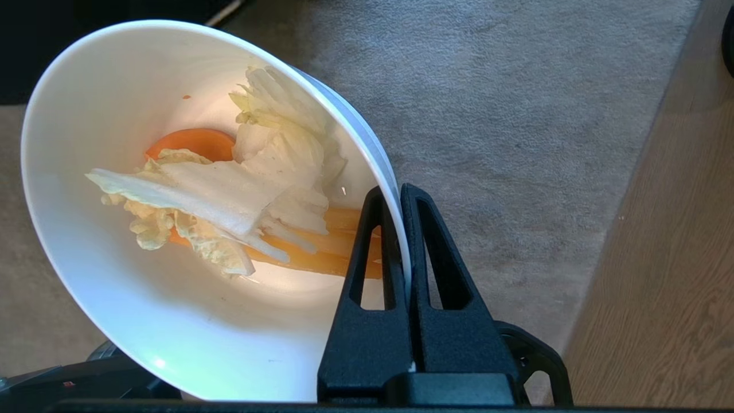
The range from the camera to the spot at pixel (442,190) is 0.743 m.
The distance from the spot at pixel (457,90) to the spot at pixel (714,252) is 0.593 m.
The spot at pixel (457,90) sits 0.680 m from the camera.
